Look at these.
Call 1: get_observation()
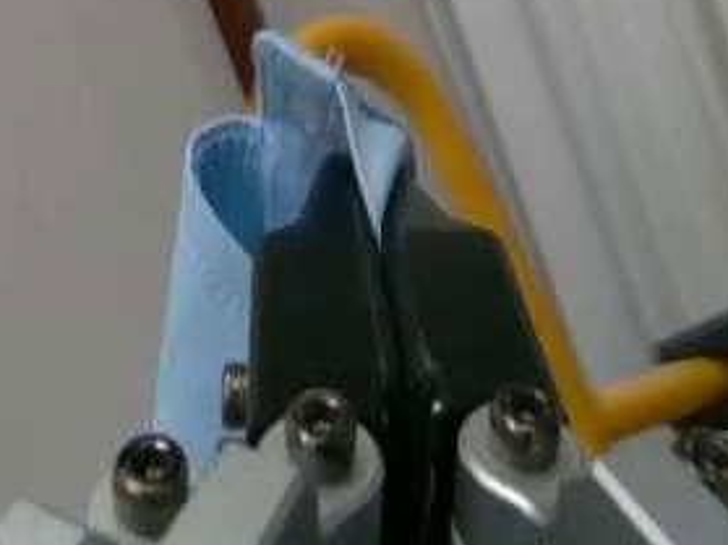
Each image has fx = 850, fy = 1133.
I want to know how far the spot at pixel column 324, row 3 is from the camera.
1026 mm
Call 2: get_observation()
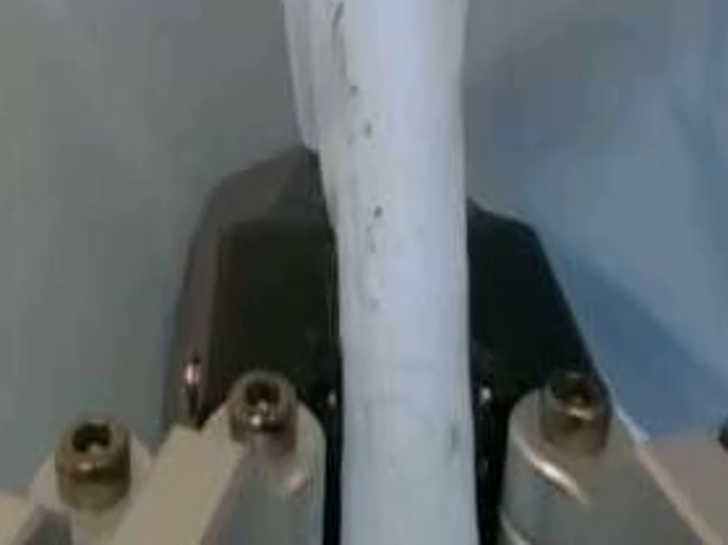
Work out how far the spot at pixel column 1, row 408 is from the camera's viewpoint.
612 mm
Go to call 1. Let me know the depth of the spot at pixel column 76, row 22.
770 mm
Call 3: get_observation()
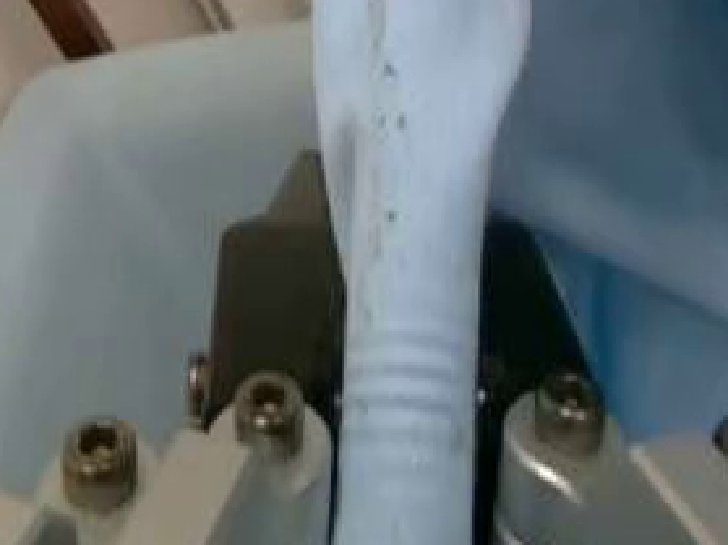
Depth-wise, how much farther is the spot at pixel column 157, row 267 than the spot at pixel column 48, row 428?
158 mm
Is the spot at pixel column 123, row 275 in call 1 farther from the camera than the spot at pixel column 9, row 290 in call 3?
yes
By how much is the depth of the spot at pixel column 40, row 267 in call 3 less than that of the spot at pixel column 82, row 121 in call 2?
127 mm
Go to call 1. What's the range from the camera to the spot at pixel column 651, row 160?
1123 mm
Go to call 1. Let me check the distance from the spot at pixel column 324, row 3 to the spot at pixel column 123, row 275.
407 mm
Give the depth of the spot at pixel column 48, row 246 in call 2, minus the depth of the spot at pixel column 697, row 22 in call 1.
-357 mm
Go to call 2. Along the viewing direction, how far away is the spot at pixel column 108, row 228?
786 mm
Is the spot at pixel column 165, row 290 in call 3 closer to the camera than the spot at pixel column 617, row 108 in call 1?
yes
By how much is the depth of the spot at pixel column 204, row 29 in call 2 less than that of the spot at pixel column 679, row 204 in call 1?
349 mm
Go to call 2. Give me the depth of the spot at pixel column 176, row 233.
866 mm
